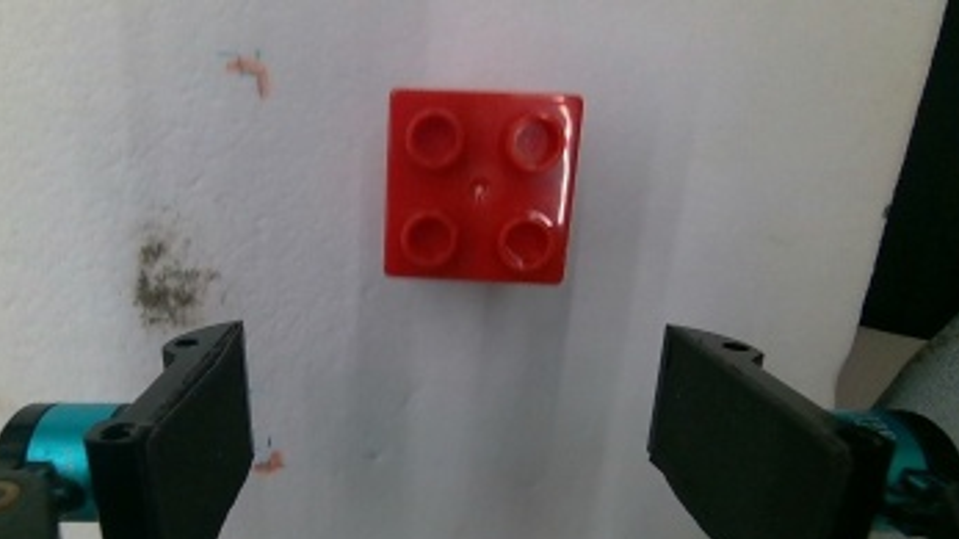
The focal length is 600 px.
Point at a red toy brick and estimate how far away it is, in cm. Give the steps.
Pixel: (482, 183)
Edge pixels: (477, 281), (486, 93)
Size in the image = sqrt((486 - 477)^2 + (281 - 93)^2) = 188 px
True size ≈ 3.0 cm
Depth = focal length * true size / size in the image = 600 * 3.0 / 188 = 9.6 cm
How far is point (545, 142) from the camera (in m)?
0.097
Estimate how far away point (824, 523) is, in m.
0.067
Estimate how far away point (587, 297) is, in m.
0.143
